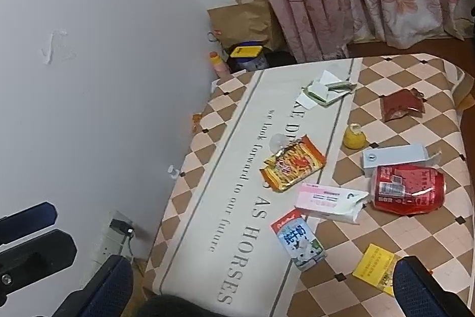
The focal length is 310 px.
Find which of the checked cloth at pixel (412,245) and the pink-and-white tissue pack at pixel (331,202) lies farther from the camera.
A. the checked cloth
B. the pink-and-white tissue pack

B. the pink-and-white tissue pack

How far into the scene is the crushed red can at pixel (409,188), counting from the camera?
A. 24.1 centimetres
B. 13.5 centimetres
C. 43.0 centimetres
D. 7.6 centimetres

C. 43.0 centimetres

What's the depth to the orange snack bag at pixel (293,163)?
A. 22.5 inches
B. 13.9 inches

A. 22.5 inches

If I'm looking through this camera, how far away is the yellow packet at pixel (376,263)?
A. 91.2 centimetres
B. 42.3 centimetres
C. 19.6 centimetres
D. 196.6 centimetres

B. 42.3 centimetres

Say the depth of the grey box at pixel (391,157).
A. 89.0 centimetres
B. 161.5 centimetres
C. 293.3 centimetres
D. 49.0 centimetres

D. 49.0 centimetres

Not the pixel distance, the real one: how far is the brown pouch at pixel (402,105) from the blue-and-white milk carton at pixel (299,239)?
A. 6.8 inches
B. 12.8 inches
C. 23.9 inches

B. 12.8 inches

